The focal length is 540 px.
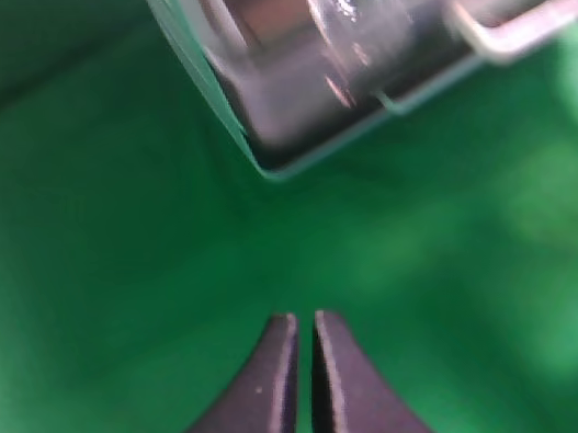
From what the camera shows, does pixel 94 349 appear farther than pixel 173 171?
No

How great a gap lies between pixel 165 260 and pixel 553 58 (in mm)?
423

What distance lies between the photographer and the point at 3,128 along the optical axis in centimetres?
58.2

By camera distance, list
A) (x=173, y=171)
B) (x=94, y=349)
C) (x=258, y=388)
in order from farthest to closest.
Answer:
(x=173, y=171)
(x=94, y=349)
(x=258, y=388)

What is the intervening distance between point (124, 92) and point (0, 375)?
30.1 centimetres

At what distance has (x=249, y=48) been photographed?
1.132 ft

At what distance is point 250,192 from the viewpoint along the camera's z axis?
52.1 cm

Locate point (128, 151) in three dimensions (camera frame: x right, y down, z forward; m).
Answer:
(-0.163, -0.066, 0.555)

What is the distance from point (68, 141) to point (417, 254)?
0.37 m

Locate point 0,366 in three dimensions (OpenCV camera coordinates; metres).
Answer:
(-0.255, 0.133, 0.486)

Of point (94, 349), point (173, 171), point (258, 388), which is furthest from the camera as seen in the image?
point (173, 171)

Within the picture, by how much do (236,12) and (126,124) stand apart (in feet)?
0.90

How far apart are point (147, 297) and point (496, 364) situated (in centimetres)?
30.4

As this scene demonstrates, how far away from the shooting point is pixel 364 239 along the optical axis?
488 millimetres

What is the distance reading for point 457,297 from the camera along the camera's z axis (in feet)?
1.50

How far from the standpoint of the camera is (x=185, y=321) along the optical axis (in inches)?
18.95

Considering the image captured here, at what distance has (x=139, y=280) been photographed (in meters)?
0.50

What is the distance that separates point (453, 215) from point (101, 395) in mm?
344

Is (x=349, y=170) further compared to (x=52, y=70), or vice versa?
(x=52, y=70)

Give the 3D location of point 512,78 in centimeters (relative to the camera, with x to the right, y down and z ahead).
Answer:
(21.9, -13.5, 52.7)

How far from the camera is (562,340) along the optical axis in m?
0.43

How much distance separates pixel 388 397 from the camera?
0.08 meters

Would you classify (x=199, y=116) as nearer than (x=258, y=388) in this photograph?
No
